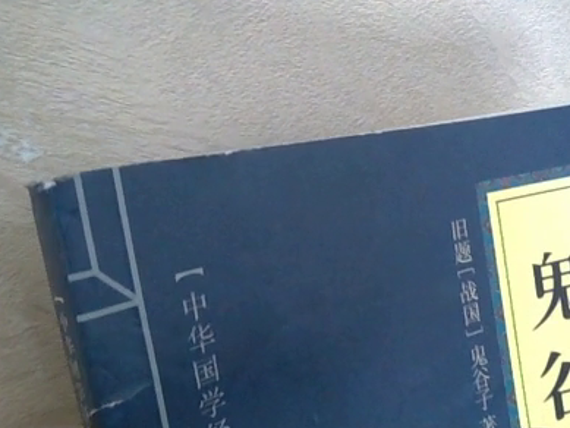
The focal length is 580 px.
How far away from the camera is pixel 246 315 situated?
0.083m

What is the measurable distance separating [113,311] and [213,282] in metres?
0.014

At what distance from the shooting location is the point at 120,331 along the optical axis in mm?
73

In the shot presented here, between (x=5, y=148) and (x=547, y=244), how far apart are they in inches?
4.15

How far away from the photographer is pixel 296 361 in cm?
8.7

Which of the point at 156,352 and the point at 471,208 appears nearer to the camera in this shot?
the point at 156,352

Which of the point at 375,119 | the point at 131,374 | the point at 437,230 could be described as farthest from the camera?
the point at 375,119

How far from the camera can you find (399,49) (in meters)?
0.148

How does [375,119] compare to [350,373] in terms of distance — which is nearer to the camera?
[350,373]

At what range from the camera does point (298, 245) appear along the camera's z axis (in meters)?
0.088

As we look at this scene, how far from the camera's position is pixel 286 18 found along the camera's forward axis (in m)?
0.133

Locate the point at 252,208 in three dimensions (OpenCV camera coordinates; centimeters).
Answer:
(-0.5, -0.1, 8.4)

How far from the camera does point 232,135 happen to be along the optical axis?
0.408 ft

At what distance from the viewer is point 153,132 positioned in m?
0.116

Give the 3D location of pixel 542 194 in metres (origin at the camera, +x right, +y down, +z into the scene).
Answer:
(0.053, -0.004, 0.116)

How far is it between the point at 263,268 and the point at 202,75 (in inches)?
2.14

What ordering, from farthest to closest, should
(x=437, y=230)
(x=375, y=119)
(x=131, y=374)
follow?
(x=375, y=119)
(x=437, y=230)
(x=131, y=374)

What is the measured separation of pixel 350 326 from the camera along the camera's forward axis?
9.3 cm

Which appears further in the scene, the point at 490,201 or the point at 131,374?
the point at 490,201

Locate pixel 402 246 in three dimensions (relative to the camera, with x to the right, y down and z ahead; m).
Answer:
(0.020, 0.006, 0.099)

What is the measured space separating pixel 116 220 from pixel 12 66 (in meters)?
0.050

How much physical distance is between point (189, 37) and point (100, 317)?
7.0cm

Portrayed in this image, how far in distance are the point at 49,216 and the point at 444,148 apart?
69mm
